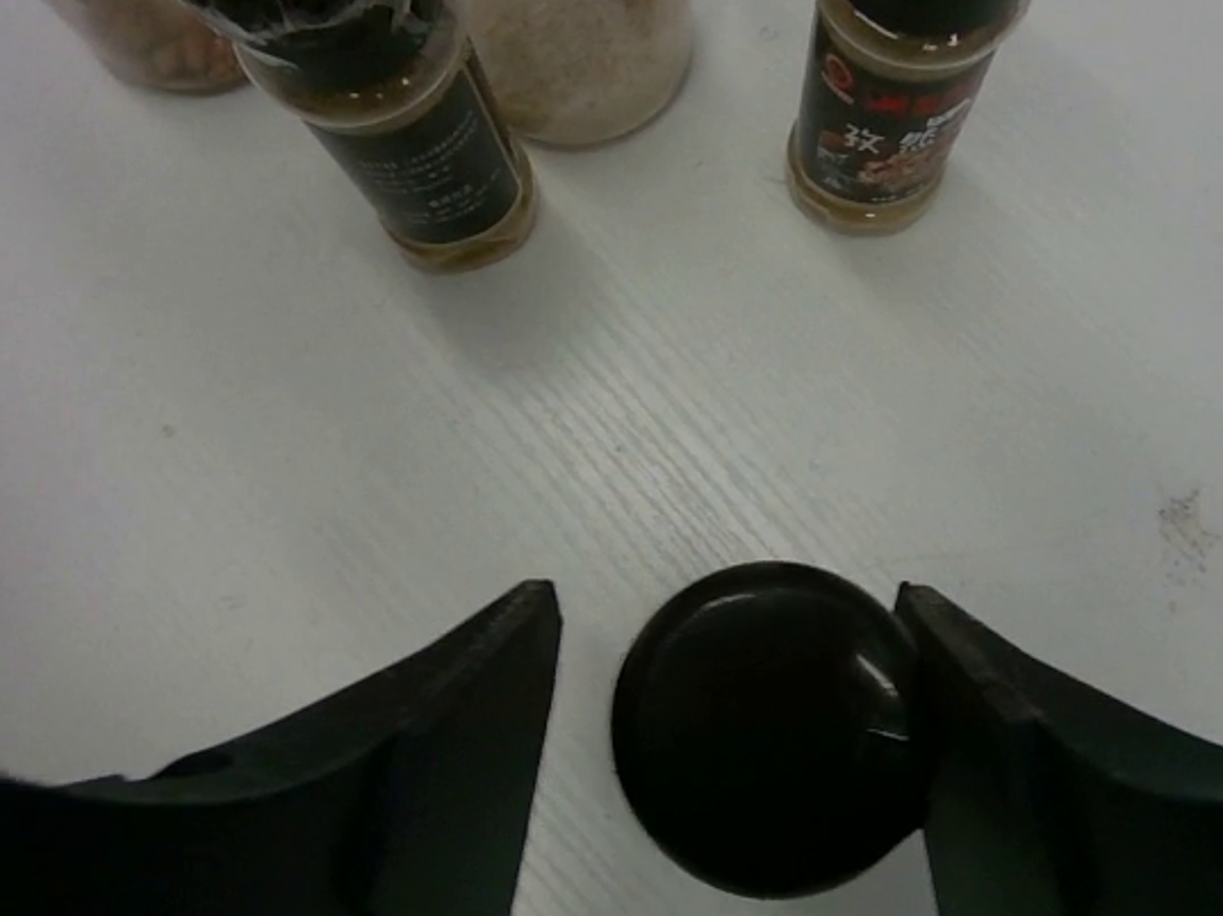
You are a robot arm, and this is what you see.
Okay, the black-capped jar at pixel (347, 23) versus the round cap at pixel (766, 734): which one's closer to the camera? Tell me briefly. The round cap, I think.
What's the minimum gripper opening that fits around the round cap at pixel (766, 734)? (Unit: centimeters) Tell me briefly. Something like 3.7 cm.
